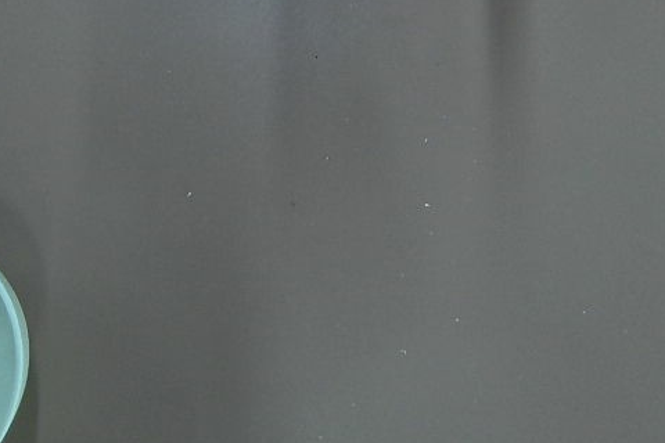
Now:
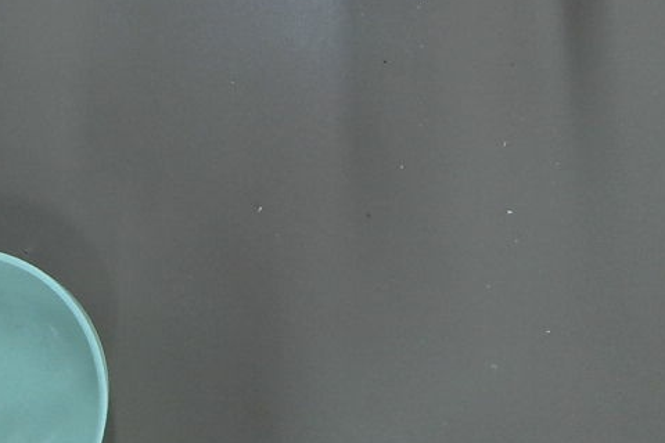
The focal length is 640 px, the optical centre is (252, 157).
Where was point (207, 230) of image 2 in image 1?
[136, 212]
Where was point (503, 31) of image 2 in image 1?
[430, 32]
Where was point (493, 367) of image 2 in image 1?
[404, 352]
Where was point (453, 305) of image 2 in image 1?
[369, 291]
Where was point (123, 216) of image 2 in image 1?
[57, 196]
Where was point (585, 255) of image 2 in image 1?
[496, 248]
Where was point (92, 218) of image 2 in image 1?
[26, 196]
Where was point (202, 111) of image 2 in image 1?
[138, 97]
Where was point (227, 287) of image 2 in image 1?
[154, 267]
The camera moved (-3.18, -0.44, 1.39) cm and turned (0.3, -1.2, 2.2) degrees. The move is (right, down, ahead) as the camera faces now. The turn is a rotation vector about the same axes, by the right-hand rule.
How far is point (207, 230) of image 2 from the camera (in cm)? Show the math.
Same point in image 1: (136, 212)
Lens distortion: small
With the camera's turn undone = (136, 212) rotated by (-0.3, 1.2, -2.2) degrees = (152, 219)
Shift in x = 152 − 207 = -55 px
Pixels from centre = 152 − 252 = -100 px
Depth = (focal length × move right − pixels from centre × move ahead) ÷ shift = (640 × (-3.18) − (-100) × 1.39) ÷ (-55) = (-2035.2 − (-139)) ÷ (-55) = -1896.2 ÷ (-55) = 34.5 cm
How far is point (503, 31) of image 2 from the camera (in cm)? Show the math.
Same point in image 1: (430, 32)
Lens distortion: small
With the camera's turn undone = (430, 32) rotated by (-0.3, 1.2, -2.2) degrees = (439, 28)
Shift in x = 439 − 503 = -64 px
Pixels from centre = 439 − 252 = 187 px
Depth = (focal length × move right − pixels from centre × move ahead) ÷ shift = (640 × (-3.18) − 187 × 1.39) ÷ (-64) = (-2035.2 − 259.93) ÷ (-64) = -2295.13 ÷ (-64) = 35.9 cm
